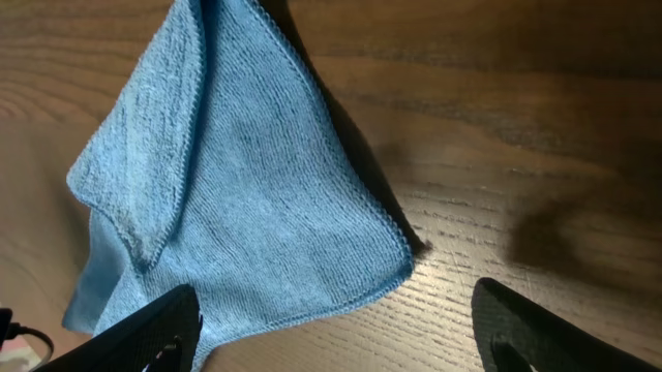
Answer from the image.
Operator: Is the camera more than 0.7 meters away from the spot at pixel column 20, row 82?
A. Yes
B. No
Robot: B. No
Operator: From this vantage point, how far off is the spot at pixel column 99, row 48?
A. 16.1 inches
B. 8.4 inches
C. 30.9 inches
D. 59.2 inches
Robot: B. 8.4 inches
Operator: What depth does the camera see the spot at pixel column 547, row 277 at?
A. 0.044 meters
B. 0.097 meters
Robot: B. 0.097 meters
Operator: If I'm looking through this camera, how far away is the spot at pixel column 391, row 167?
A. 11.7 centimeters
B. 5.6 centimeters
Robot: A. 11.7 centimeters
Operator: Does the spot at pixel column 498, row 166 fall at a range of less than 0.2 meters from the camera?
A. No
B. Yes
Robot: B. Yes
